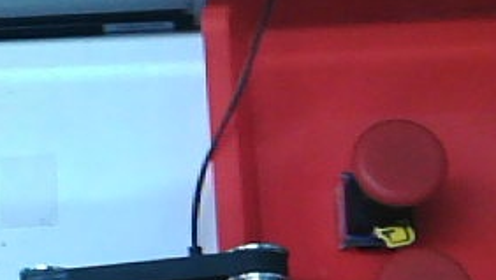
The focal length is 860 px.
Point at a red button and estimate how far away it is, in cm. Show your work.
Position in the image: (398, 168)
Edges: (352, 162), (445, 162)
Size in pixels = 445 - 352 = 93 px
Real size ≈ 3.7 cm
Distance = focal length × real size / size in pixels = 860 × 3.7 / 93 = 34.2 cm
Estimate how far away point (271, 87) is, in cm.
45.3
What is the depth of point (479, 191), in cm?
42.5
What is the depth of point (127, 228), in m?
0.44
